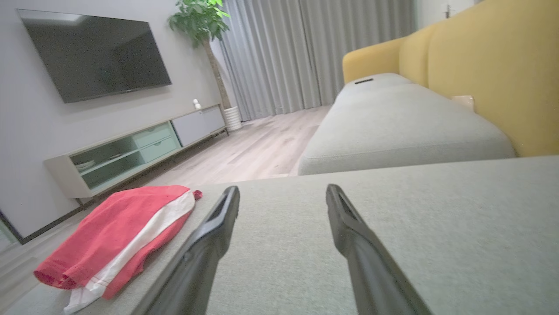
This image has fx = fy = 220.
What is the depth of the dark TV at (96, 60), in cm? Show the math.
Physical size: about 74.2 cm
Opposite edges: (88, 16), (103, 96)
Apparent size = sqrt((103 - 88)^2 + (96 - 16)^2) = 81 px
Depth = focal length * physical size / apparent size = 220 * 74.2 / 81 = 201.5 cm
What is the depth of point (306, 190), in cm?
39.6
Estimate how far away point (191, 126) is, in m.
2.58
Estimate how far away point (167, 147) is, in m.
2.30
